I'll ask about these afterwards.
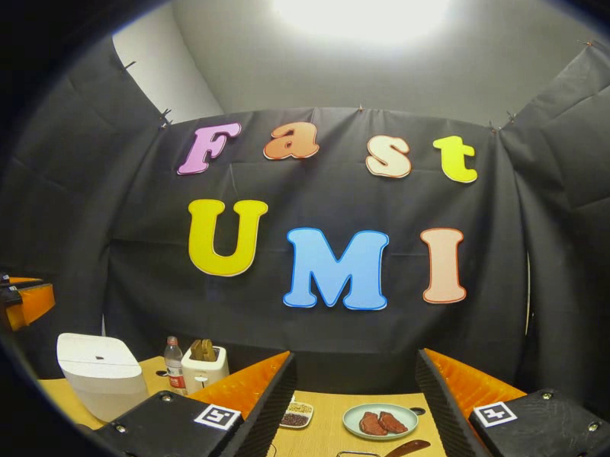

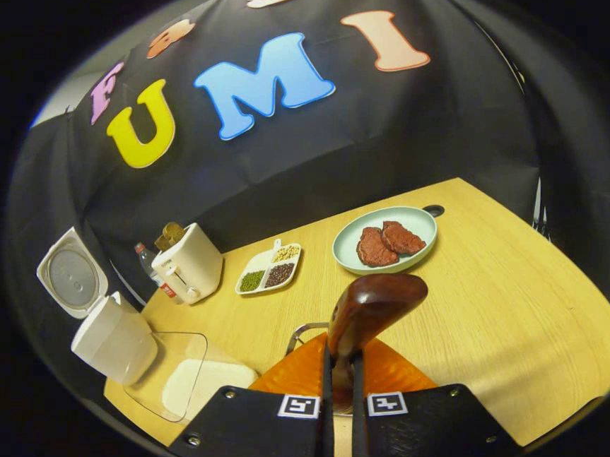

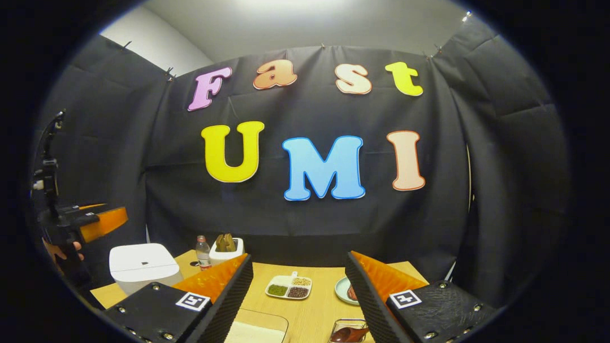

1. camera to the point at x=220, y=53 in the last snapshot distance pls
Roughly 182 centimetres
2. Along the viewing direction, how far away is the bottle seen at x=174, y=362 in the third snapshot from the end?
Roughly 52 centimetres
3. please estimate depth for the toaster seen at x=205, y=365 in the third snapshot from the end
Roughly 51 centimetres
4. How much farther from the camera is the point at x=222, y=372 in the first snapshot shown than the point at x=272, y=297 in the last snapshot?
7 centimetres
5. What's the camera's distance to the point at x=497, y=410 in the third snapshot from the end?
Roughly 4 centimetres
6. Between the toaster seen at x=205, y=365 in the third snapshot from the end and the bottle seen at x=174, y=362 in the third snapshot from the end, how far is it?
Roughly 11 centimetres
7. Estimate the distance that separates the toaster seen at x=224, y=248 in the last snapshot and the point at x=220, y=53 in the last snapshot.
Roughly 269 centimetres
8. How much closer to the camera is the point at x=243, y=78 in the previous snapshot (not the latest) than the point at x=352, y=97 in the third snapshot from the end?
149 centimetres
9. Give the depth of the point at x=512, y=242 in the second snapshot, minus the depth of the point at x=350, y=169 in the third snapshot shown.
-52 centimetres
